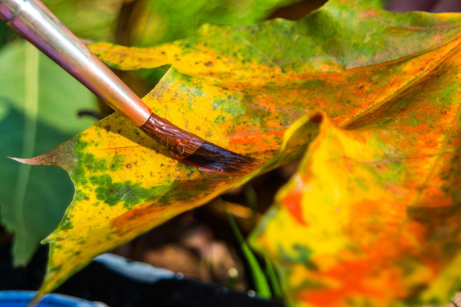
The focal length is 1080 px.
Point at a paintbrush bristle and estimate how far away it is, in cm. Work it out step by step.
Pixel: (194, 148)
Edge pixels: (143, 124), (247, 169)
Span in the image = sqrt((247 - 143)^2 + (169 - 124)^2) = 113 px
Actual span: about 1.4 cm
Depth = focal length * actual span / span in the image = 1080 * 1.4 / 113 = 13.4 cm
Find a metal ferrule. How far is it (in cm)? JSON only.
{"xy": [57, 42], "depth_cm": 12.8}
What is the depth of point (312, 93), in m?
0.141
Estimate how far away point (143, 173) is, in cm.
13.0
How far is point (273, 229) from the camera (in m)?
0.105
